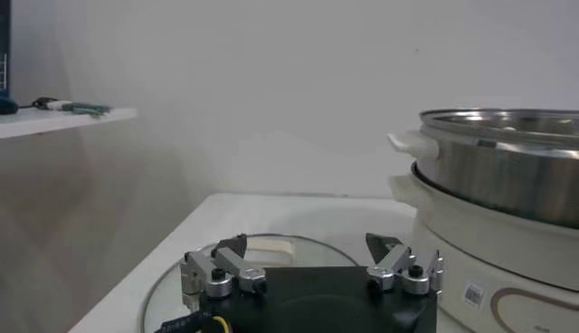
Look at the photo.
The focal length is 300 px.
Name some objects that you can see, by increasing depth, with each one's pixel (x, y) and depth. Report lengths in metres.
stainless steel steamer pot: [521, 163], 0.243 m
white electric cooker: [492, 191], 0.265 m
white shelf: [29, 120], 0.399 m
black computer mouse: [7, 106], 0.460 m

